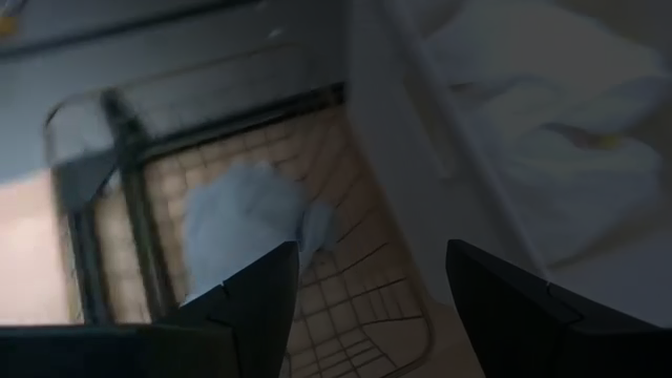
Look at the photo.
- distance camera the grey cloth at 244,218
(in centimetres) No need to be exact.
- 32cm
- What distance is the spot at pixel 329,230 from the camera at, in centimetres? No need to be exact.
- 34cm
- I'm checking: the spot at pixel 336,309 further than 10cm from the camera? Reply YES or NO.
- YES
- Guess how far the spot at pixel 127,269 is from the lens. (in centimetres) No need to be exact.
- 33cm
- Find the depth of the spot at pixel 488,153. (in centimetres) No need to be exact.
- 27cm
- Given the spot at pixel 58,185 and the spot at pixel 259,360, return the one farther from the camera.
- The spot at pixel 58,185
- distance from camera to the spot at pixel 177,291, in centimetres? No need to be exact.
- 32cm
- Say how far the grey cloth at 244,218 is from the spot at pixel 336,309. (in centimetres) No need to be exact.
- 13cm
